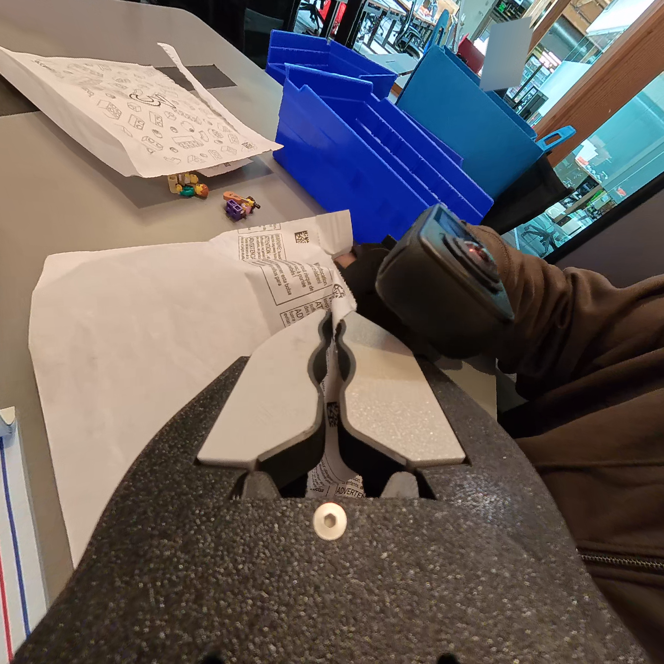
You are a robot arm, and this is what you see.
Operator: Distance of point (582, 403) from the lens? Roughly is fine. Write numbers in words.
Robot: thirty-two centimetres
Operator: How much deeper does point (440, 39) sit in the image than point (410, 134)? Roughly is fine. Write numbers in words.
Robot: twenty-nine centimetres
Operator: Compare point (205, 169) with point (407, 371): which one is closer to the camera?
Robot: point (407, 371)
Operator: How far is point (217, 218) from me, looking through this camera? Roughly is fine. Write numbers in words.
Robot: twenty-nine centimetres
Operator: What's the camera's distance to point (334, 123)? Roughly is fine. Write numbers in words.
Robot: thirty-two centimetres
